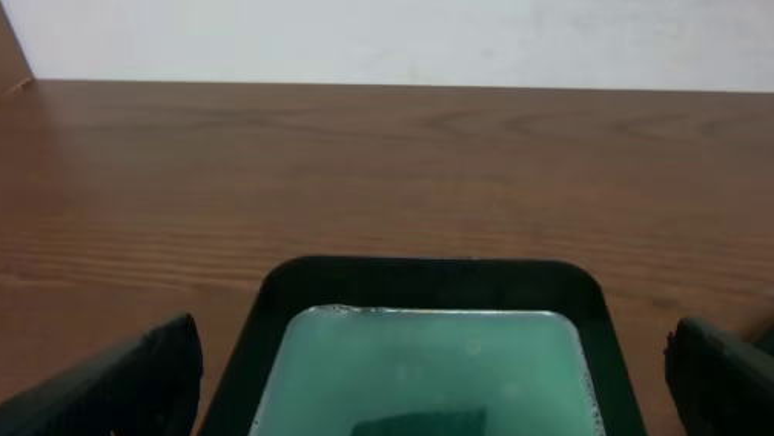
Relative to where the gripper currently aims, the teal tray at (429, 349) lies 0.3 cm left and 14.5 cm down.
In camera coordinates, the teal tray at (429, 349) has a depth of 28.1 cm.
